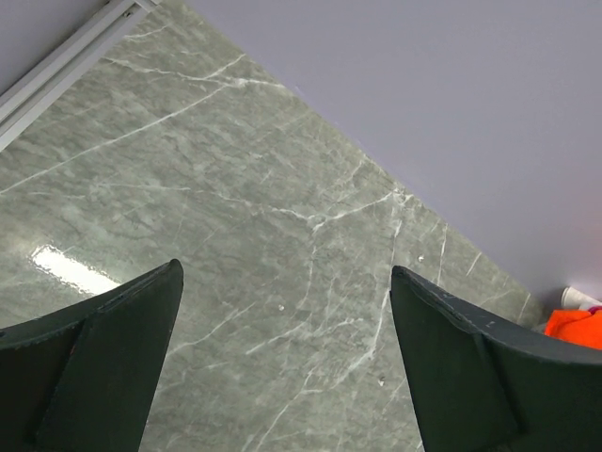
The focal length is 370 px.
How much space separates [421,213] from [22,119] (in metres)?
0.536

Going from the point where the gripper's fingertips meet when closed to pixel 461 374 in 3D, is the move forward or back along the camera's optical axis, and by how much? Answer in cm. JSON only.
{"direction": "back", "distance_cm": 6.5}

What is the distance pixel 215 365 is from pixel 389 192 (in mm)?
356

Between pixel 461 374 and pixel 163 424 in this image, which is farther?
pixel 163 424

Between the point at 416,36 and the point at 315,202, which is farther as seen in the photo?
the point at 315,202

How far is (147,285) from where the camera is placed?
116 mm

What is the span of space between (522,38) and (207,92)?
0.349 meters

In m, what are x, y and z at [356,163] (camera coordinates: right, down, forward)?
(0.086, -0.097, 0.554)

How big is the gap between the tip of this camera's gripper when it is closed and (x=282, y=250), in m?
0.312

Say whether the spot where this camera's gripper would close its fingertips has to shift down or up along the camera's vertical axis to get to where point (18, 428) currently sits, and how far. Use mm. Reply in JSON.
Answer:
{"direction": "down", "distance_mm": 19}

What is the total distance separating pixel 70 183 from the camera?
0.362m

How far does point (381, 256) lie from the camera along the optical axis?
0.536 meters

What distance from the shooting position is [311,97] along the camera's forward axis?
1.728ft

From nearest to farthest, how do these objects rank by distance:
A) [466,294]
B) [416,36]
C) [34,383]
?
[34,383], [416,36], [466,294]

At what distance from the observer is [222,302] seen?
41.0 centimetres

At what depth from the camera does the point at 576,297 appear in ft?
2.061

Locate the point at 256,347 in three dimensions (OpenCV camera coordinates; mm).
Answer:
(-49, 134, 417)

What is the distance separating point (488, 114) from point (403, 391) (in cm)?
37.5

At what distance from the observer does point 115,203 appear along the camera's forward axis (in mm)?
379

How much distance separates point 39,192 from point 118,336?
0.326m

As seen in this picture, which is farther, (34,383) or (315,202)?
(315,202)

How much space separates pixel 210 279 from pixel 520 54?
1.312 ft

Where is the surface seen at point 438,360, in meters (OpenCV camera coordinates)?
(0.037, 0.035, 0.098)

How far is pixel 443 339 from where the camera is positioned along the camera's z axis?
95 mm

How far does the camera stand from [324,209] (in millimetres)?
506

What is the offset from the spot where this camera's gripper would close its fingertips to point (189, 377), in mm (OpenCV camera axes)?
(-107, 135, 227)

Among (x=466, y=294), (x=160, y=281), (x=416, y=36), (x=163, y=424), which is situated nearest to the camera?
(x=160, y=281)
